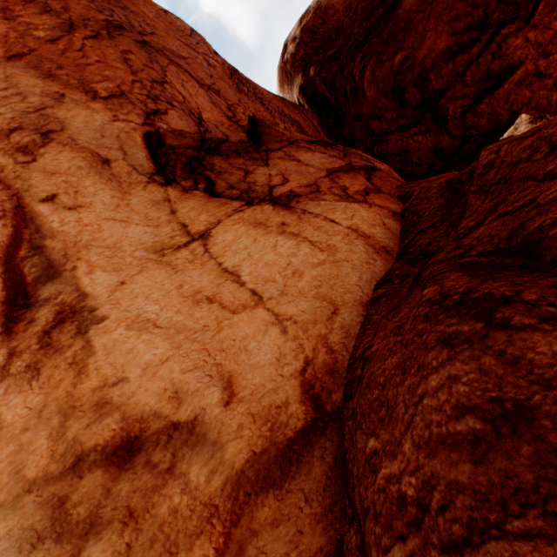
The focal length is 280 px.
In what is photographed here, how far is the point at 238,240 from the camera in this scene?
4.62 m

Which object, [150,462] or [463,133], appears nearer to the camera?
[150,462]

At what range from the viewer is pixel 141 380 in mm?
3348

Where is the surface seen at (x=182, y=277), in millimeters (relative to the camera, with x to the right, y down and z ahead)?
(-1454, -20, 4211)

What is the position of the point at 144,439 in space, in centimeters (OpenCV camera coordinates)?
(-158, 190, 330)

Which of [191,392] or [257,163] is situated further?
[257,163]

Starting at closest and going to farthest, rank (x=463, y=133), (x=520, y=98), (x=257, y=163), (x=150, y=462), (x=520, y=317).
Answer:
1. (x=520, y=317)
2. (x=150, y=462)
3. (x=257, y=163)
4. (x=520, y=98)
5. (x=463, y=133)

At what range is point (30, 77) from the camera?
5.18 m

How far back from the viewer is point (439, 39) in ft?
35.9

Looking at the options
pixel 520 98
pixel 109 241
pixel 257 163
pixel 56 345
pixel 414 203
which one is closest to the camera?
pixel 56 345

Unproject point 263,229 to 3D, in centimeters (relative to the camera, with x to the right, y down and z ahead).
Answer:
(-26, -85, 479)

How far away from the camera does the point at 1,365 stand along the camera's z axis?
3424mm

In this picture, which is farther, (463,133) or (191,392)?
(463,133)

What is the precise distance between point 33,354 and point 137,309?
1.29 metres

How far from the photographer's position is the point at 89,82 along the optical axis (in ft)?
18.4

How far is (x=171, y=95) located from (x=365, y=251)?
6050mm

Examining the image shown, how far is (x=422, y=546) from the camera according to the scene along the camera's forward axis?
199 centimetres

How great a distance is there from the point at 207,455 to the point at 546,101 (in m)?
15.6

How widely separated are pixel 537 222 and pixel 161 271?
4.39 meters

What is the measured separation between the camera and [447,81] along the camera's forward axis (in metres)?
11.2

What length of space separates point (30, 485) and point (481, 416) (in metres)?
4.63

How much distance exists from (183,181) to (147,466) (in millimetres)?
4804

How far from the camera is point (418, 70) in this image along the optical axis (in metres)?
11.6
